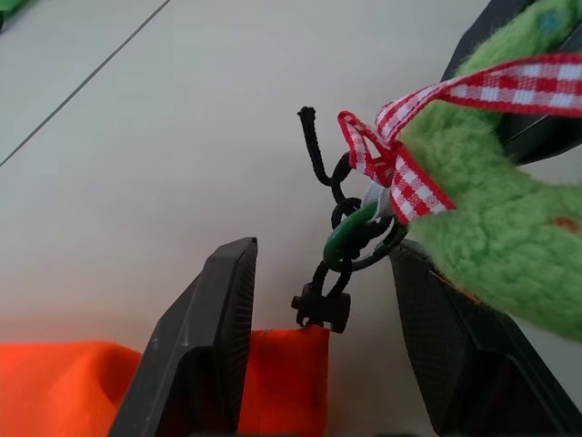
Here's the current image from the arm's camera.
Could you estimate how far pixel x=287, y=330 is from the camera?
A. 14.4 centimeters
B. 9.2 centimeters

B

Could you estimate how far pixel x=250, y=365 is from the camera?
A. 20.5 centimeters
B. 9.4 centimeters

B

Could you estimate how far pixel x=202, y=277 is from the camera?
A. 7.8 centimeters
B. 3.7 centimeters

A

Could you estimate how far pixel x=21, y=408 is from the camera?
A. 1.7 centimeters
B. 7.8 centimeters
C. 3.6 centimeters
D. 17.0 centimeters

B

